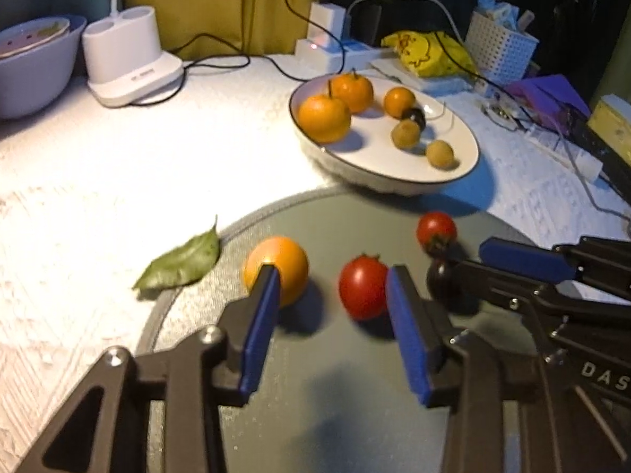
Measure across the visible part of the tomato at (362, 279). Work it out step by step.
Real size ≈ 3.6 cm
Edges: (361, 323), (363, 254)
Size in pixels = √((363 − 361)² + (323 − 254)²) = 69 px
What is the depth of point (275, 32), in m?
0.40
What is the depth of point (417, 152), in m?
0.29
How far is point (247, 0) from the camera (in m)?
0.36
